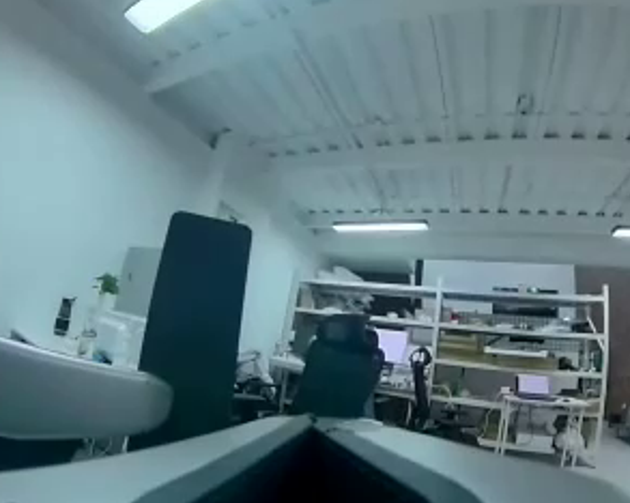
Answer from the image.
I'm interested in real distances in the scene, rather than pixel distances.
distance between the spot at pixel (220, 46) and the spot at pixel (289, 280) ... 277 centimeters
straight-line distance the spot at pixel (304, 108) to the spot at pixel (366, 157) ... 74 centimeters
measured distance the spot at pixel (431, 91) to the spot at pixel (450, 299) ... 269 centimeters
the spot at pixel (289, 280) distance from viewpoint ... 408 centimeters
